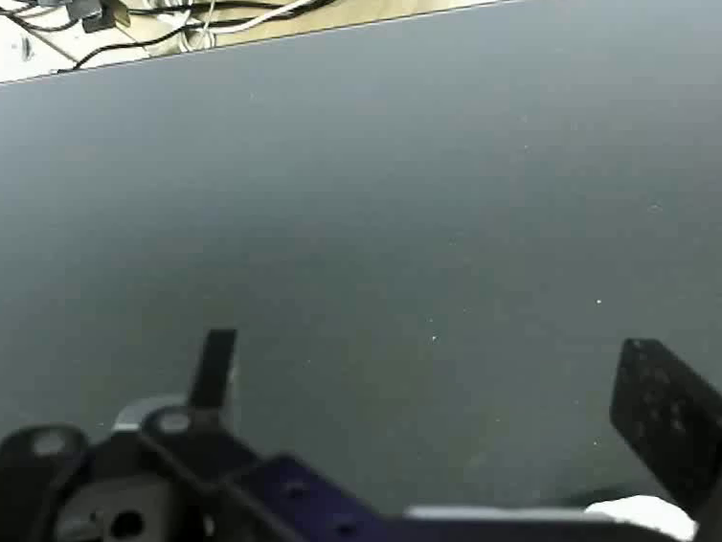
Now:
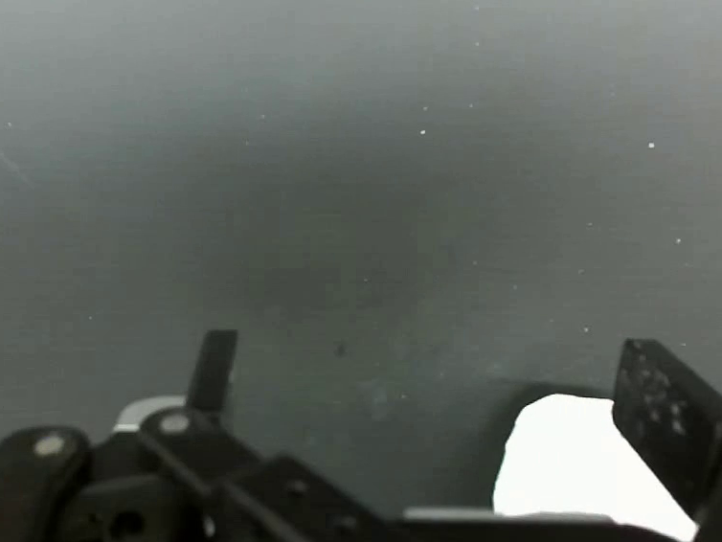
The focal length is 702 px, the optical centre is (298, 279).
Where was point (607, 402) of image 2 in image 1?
[636, 497]
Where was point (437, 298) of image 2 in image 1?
[481, 455]
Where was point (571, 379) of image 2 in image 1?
[601, 486]
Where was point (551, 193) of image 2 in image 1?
[544, 353]
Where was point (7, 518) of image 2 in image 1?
on the gripper
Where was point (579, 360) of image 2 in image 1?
[602, 469]
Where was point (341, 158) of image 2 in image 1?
[380, 373]
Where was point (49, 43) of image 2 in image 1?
[131, 354]
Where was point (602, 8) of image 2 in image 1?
[541, 220]
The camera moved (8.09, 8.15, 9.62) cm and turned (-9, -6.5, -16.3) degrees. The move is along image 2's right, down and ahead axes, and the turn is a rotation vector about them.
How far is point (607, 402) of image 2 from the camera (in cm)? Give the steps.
Same point in image 1: (636, 497)
Lens distortion: small
Corrected for the turn = (636, 497) rotated by (9, 6.5, 16.3) degrees = (658, 488)
Shift in y = 488 − 402 = 86 px
Pixels from centre = 488 − 279 = 209 px
Depth = (focal length × move down − pixels from centre × move ahead) ÷ shift = (702 × 8.15 − 209 × 9.62) ÷ 86 = (5721.3 − 2010.58) ÷ 86 = 3710.72 ÷ 86 = 43.1 cm
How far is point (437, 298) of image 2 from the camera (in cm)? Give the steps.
Same point in image 1: (481, 455)
Lens distortion: small
Corrected for the turn = (481, 455) rotated by (9, 6.5, 16.3) degrees = (518, 401)
Shift in y = 401 − 298 = 103 px
Pixels from centre = 401 − 279 = 122 px
Depth = (focal length × move down − pixels from centre × move ahead) ÷ shift = (702 × 8.15 − 122 × 9.62) ÷ 103 = (5721.3 − 1173.64) ÷ 103 = 4547.66 ÷ 103 = 44.2 cm
